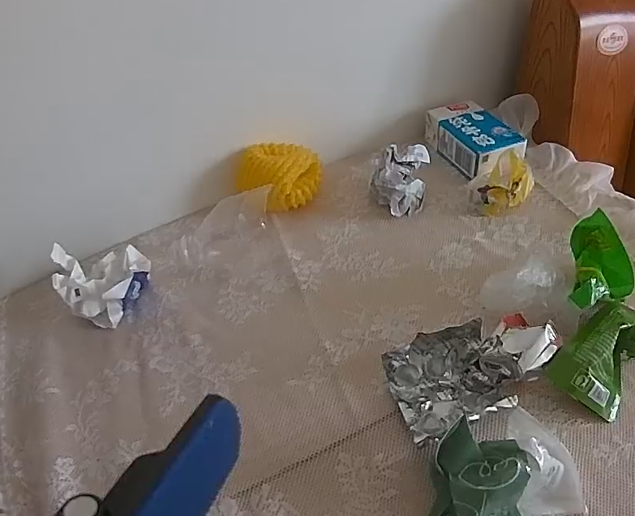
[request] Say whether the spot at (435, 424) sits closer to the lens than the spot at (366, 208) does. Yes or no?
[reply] yes
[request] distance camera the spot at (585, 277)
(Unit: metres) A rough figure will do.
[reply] The distance between the lens and the spot at (585, 277) is 0.33 metres.
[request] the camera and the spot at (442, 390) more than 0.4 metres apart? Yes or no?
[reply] no
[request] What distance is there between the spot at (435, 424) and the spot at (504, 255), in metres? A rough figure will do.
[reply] The estimated distance from the spot at (504, 255) to the spot at (435, 424) is 0.18 metres.
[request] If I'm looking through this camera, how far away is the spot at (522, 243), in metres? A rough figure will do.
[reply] The spot at (522, 243) sits 0.42 metres from the camera.
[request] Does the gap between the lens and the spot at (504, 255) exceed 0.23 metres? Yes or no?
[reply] yes
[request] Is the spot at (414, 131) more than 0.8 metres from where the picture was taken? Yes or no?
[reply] no
